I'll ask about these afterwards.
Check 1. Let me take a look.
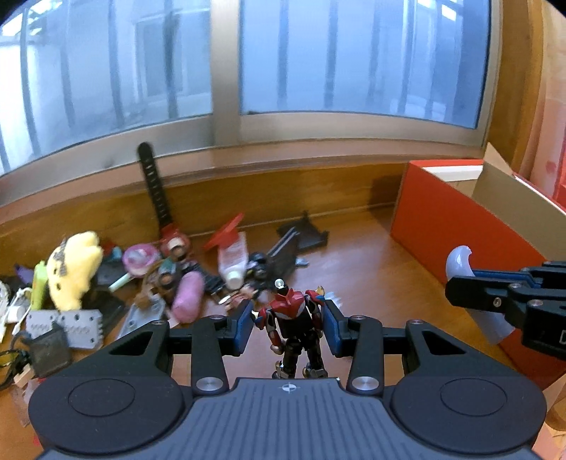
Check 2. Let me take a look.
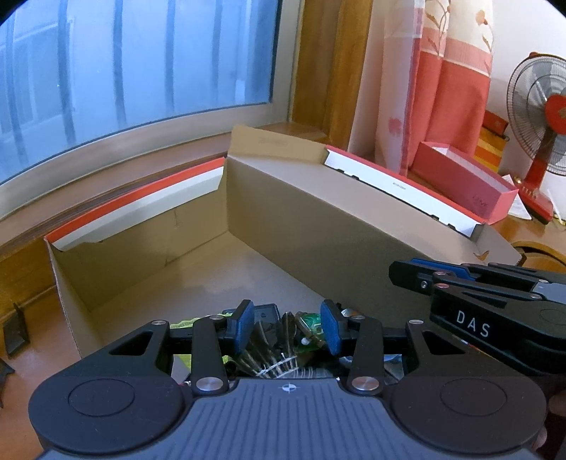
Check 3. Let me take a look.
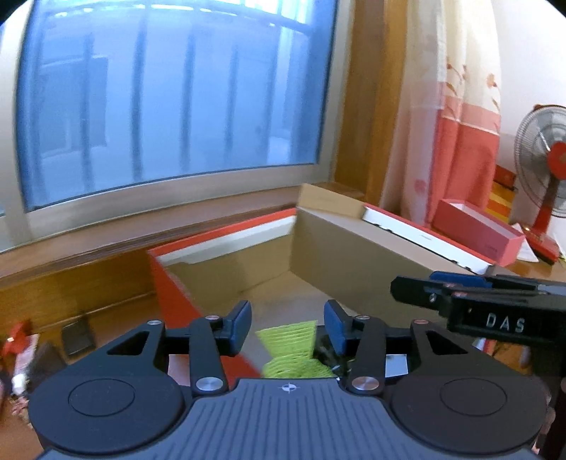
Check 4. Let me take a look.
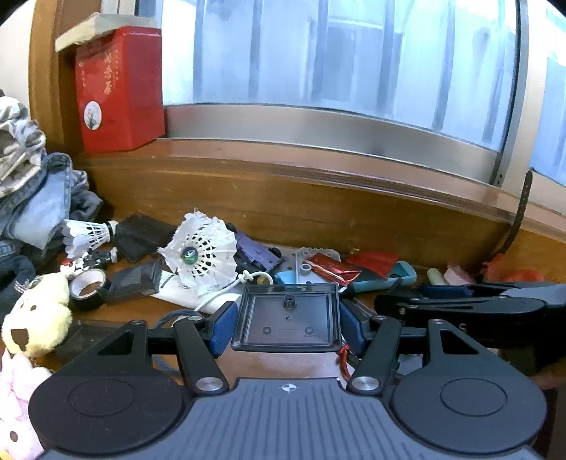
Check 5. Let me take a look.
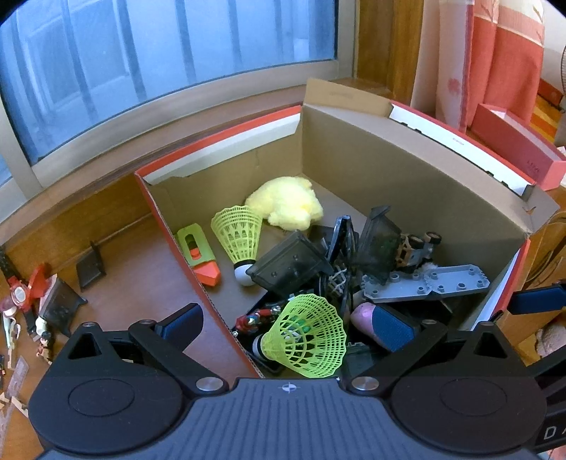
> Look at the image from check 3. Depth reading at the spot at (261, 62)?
45.9 cm
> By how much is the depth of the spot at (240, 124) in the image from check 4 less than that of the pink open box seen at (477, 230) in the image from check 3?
24.1 cm
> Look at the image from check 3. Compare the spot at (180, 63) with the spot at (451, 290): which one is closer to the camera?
the spot at (451, 290)
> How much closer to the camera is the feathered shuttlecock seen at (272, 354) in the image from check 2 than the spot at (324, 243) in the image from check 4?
8.3 cm
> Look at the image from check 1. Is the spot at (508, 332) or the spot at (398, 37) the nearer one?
the spot at (508, 332)
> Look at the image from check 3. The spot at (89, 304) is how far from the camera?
29.9 cm
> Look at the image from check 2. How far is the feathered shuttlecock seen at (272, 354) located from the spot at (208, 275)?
15.6 cm
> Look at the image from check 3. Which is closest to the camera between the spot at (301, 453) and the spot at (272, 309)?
the spot at (301, 453)
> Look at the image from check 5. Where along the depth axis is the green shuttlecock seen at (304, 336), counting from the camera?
21.8 cm
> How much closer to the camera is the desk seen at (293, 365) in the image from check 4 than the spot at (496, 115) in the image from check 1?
33.8 cm
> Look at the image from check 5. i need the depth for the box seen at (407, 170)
26.7 cm
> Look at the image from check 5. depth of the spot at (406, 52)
43.2 cm
